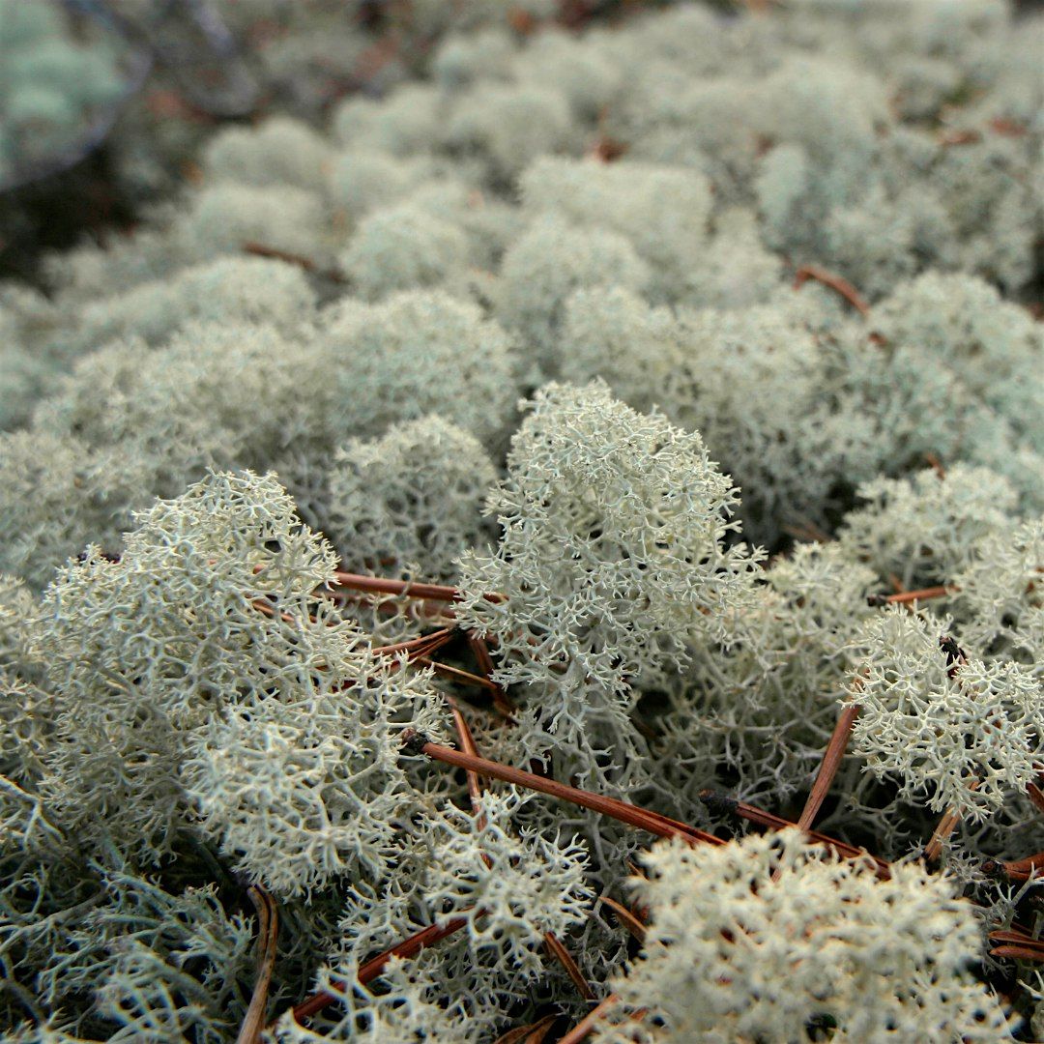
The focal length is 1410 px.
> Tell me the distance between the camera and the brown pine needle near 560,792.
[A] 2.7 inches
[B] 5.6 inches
B
